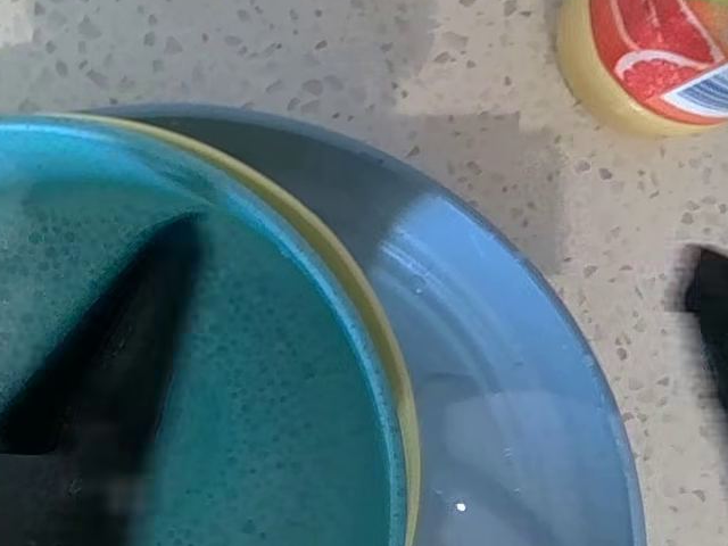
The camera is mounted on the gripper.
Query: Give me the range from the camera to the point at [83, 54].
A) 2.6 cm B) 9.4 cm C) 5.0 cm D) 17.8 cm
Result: D
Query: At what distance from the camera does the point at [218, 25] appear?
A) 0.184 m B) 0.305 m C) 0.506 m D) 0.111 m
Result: A
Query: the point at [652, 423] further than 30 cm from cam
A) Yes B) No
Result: B
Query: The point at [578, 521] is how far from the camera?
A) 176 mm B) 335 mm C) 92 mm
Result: A
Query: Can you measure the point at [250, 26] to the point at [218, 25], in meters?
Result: 0.008 m
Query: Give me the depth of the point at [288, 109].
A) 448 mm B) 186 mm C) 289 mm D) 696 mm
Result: B
